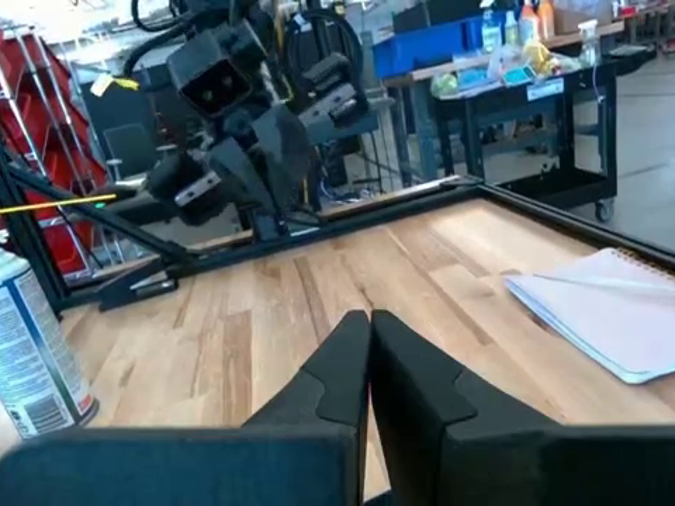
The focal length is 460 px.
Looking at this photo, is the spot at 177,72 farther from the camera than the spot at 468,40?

no

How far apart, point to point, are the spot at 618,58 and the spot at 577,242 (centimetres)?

That's roughly 239.3 centimetres.

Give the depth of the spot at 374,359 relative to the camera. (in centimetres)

8.4 centimetres or so.

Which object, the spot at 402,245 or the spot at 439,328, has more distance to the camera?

The spot at 402,245, by depth.

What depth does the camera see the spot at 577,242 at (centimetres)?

Around 55.3 centimetres.

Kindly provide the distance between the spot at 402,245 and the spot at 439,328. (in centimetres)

Just about 24.1 centimetres.

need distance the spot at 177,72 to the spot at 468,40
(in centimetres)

Approximately 253.0 centimetres.

